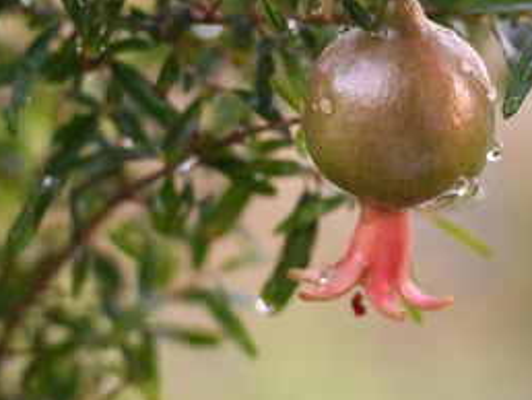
(1) Can you tell how far the unripe green pomegranate is from the camera? Report lengths in cm. Leave out the unit.
Solution: 38.0
(2) What's the distance to the point at column 380, row 170 from the camera position? Report lengths in cm. Leave out the unit.
Solution: 38.3
(3) Under 90 cm from the camera, the point at column 384, row 23? (Y/N)
Solution: Y
(4) Tell me the distance between the camera and the point at column 361, row 273. Report lengths in cm. Leave out the unit.
Solution: 39.8
(5) The unripe green pomegranate at column 394, row 141 from the point at column 170, row 21, distance? Report lengths in cm. Leave out the unit.
Solution: 9.4
(6) How far off is the point at column 170, row 21 from whoever took this picture? Report lengths in cm. Leave out the unit.
Solution: 45.6
(7) How far from the point at column 380, row 170 is the point at column 361, row 273? Report lengths in cm. Leave out the unit.
Solution: 2.4
